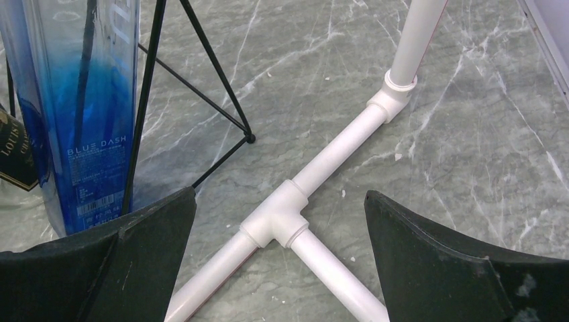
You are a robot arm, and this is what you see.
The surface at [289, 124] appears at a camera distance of 35.6 centimeters.
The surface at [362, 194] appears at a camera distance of 31.3 centimeters.
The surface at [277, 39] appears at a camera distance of 41.2 centimeters.
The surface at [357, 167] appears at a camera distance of 32.5 centimeters.
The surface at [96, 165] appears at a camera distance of 23.0 centimeters.
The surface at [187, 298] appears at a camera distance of 26.6 centimeters.
